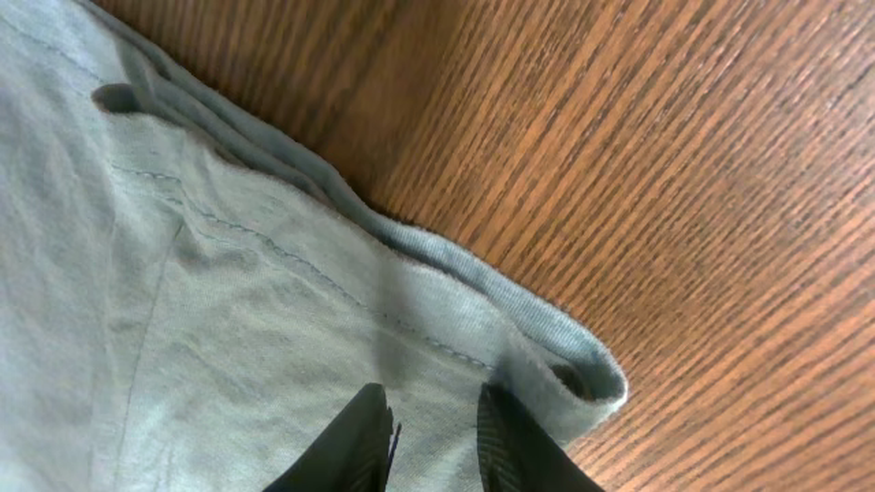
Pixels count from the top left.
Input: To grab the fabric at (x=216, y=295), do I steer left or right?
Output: Left.
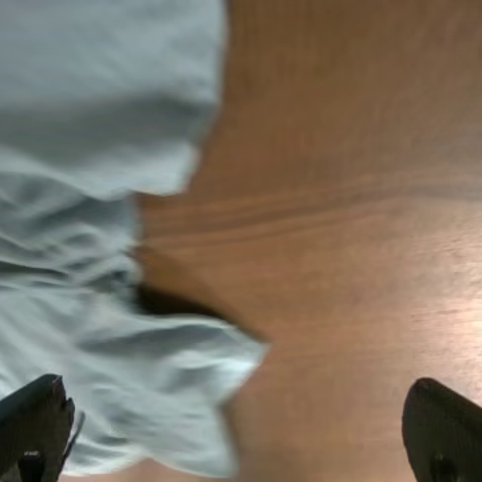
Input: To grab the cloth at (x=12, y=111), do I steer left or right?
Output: Left.
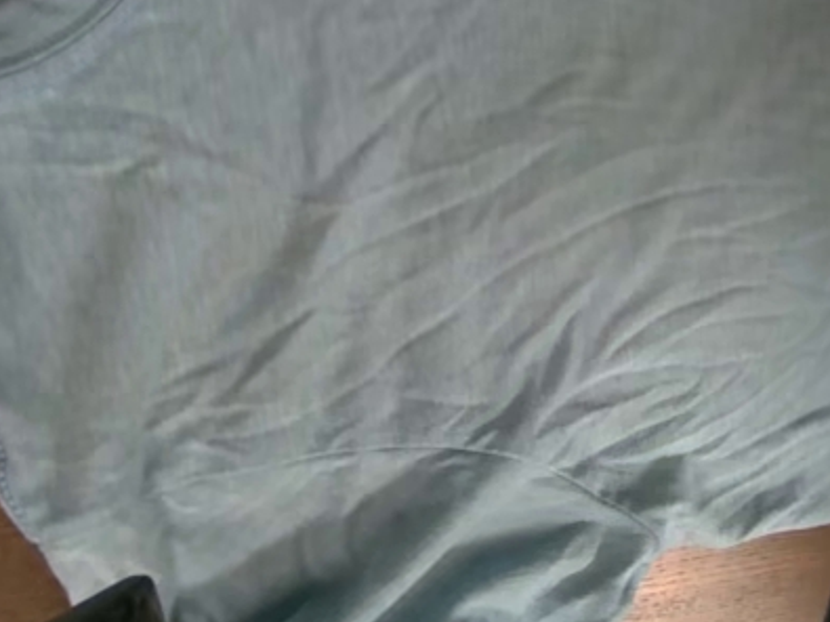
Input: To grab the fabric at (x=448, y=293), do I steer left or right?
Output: Left.
